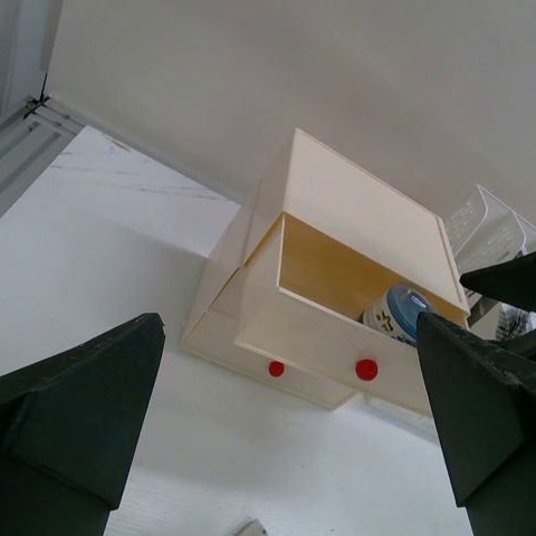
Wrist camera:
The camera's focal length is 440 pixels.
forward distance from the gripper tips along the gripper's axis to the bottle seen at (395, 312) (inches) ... 5.4
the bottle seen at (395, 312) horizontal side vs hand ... right
